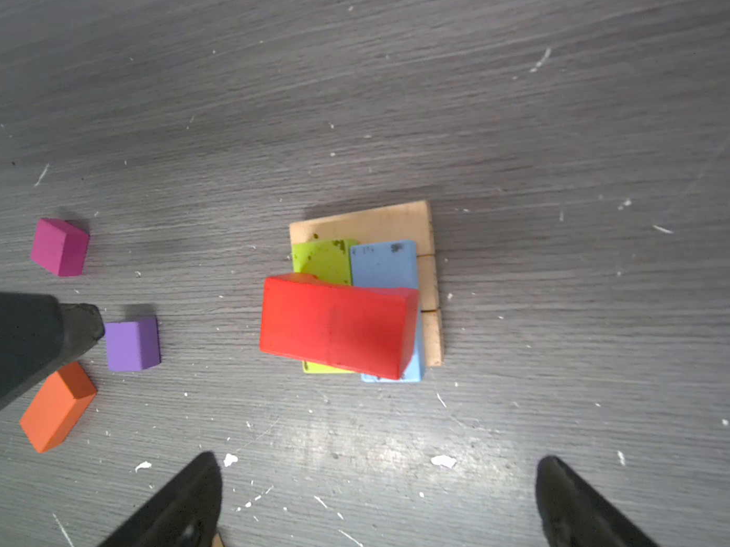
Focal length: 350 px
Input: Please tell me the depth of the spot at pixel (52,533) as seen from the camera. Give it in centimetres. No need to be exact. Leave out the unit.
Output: 30
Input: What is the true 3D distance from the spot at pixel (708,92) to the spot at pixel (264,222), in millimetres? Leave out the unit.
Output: 218
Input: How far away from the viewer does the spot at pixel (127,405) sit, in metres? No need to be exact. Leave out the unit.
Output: 0.26
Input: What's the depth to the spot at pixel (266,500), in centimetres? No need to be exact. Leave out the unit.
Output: 23
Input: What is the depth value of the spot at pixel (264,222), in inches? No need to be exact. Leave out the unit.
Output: 8
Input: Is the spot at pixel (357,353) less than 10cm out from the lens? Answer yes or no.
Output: No.
